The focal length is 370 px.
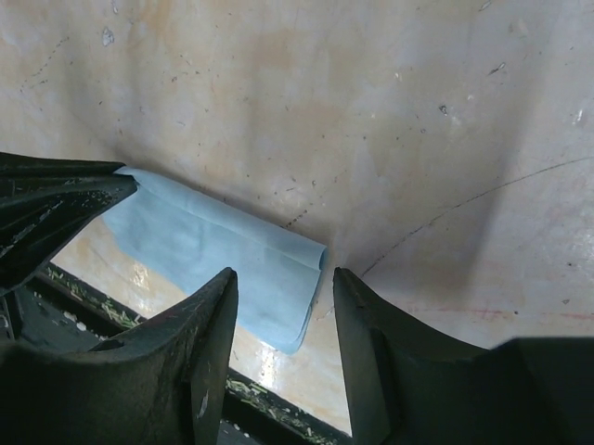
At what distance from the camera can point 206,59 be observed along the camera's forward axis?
15.3 centimetres

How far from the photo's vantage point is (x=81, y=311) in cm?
29.7

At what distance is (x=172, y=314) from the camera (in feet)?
0.311

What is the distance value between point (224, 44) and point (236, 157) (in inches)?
1.81

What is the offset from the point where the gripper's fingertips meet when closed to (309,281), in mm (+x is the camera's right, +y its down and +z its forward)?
(9, 4, 11)

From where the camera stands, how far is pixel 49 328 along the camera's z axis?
1.036ft

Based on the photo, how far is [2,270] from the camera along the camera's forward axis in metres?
0.172

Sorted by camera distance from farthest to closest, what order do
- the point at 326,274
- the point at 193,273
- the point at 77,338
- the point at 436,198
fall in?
the point at 77,338 → the point at 193,273 → the point at 326,274 → the point at 436,198

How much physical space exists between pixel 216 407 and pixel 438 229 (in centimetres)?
9.2

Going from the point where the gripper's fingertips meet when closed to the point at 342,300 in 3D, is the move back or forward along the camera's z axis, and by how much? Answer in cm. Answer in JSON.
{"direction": "back", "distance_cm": 2.4}

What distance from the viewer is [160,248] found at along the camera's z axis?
0.669ft

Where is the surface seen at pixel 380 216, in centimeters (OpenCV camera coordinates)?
(3.1, -0.3, 13.6)

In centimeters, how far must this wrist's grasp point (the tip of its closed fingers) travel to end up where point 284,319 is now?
3.5

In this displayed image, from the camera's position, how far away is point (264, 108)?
0.146 meters

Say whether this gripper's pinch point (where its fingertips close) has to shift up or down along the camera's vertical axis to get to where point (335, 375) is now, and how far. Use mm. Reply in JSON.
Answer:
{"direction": "down", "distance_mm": 51}

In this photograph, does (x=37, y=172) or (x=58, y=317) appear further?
(x=58, y=317)

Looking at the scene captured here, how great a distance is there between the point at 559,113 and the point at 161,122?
16.0cm

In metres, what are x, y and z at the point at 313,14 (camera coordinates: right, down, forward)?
(0.006, -0.074, 0.126)

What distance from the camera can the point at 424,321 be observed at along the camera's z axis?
14.0 cm

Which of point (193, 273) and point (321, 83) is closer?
point (321, 83)

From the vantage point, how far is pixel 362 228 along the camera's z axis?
0.141m

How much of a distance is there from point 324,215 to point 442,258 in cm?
4.7

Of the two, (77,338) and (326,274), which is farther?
(77,338)

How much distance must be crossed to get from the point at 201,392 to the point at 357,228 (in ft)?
0.269

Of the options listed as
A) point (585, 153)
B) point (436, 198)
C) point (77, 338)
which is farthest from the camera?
point (77, 338)

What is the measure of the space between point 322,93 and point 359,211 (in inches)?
1.82

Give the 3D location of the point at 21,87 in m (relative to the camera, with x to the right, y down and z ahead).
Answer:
(-0.175, -0.088, 0.229)
